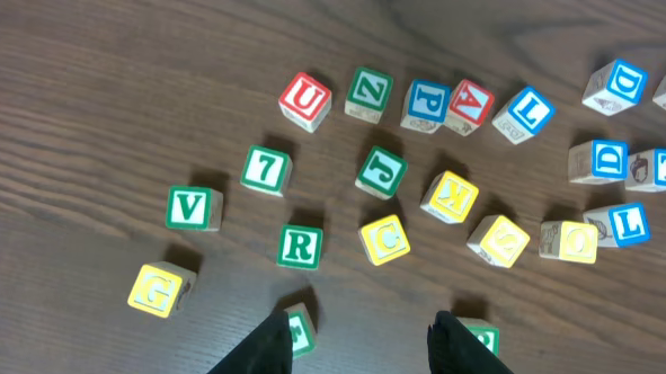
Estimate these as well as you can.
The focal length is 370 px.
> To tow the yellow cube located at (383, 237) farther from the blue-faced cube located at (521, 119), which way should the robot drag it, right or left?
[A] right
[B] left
B
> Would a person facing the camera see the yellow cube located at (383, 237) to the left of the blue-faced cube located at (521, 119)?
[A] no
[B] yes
A
